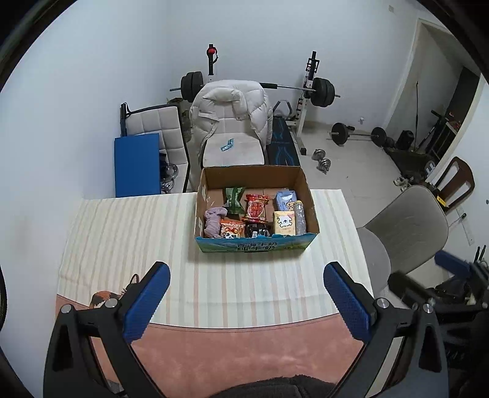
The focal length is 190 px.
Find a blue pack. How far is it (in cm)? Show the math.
Position in the image: (285, 199)
Opposite edges: (275, 202), (297, 198)
Apparent span = sqrt((297 - 275)**2 + (202 - 198)**2) = 22 px
Real span ~ 7.6 cm
Distance = focal length * real span / apparent span = 190 * 7.6 / 22 = 65.6 cm
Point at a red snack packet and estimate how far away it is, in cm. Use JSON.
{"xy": [257, 207], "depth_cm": 60.0}
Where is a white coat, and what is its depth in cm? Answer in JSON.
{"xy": [257, 104], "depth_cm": 118.7}
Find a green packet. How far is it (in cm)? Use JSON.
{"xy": [233, 200], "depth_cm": 58.2}
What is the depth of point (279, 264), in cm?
53.4
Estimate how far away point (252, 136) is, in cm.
135.1
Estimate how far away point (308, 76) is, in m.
1.418
